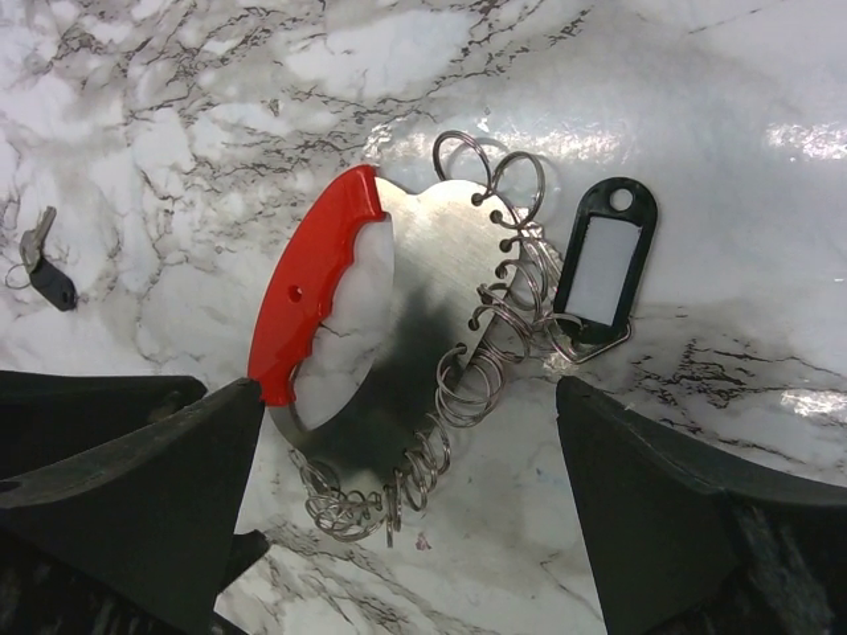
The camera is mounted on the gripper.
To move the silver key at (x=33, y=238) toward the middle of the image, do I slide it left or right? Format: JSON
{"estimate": "right"}
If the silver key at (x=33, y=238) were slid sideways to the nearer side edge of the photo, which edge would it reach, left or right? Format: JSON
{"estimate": "left"}
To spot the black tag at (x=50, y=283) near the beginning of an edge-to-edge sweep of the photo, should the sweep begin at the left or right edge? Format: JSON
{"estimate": "left"}
